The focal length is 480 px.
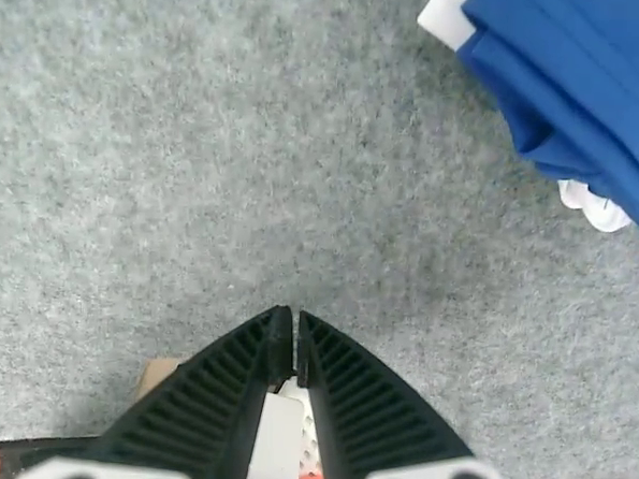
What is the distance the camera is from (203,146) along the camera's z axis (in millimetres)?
192

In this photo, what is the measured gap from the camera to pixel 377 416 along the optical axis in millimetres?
92

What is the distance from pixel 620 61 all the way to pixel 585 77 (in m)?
0.01

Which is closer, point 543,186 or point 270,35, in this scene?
point 270,35

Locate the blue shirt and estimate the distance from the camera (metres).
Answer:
[585,81], 0.128 metres

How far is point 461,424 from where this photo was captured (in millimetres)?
253

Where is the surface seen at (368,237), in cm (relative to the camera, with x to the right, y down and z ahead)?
(2.1, -0.1, 20.7)

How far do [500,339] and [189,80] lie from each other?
177 mm

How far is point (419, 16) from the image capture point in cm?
15.9

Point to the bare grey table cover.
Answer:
(188, 146)

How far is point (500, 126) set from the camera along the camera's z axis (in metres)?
0.18

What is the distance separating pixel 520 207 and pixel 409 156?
51 mm

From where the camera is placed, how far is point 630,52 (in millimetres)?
129

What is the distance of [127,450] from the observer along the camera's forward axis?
0.264ft

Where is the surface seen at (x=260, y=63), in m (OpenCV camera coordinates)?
(-0.021, -0.064, 0.177)

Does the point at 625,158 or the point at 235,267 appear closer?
the point at 625,158

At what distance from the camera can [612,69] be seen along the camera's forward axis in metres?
0.13

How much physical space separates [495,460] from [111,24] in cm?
27.4

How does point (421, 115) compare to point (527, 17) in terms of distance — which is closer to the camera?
point (527, 17)
